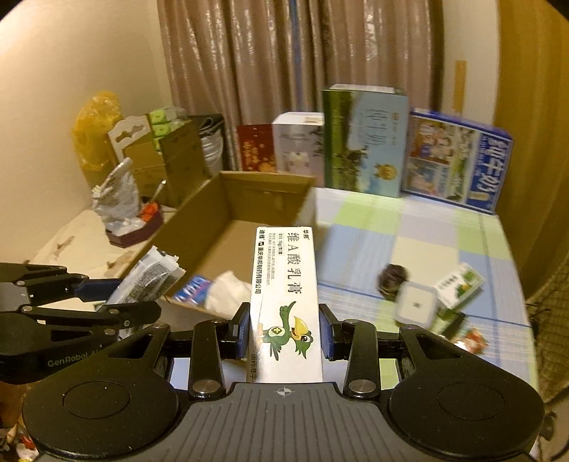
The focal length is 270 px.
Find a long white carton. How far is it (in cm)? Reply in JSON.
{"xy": [285, 353], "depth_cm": 11.4}
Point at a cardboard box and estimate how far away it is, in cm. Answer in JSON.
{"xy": [297, 132], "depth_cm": 62.8}
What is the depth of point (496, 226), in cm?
52.5
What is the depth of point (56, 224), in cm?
120.4
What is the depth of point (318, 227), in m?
0.583
